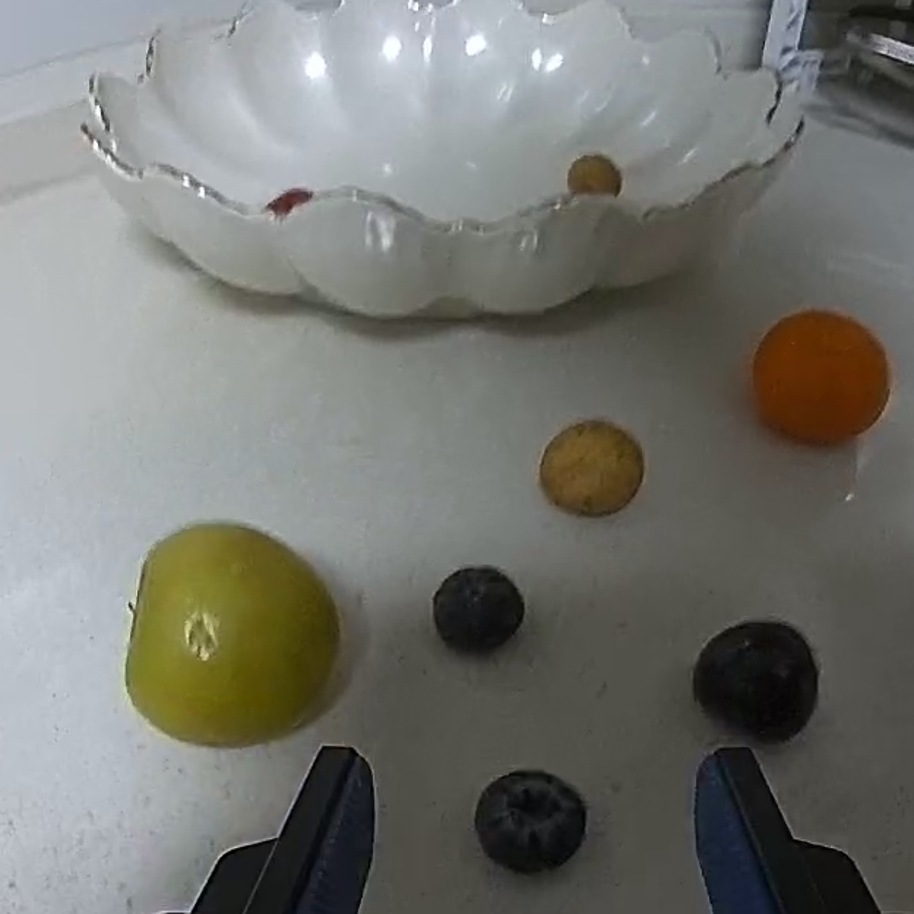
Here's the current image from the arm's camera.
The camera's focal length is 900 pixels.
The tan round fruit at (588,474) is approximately 27 millimetres in width.
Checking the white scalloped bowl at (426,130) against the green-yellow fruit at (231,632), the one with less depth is the green-yellow fruit.
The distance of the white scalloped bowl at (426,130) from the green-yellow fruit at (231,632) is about 332 millimetres.
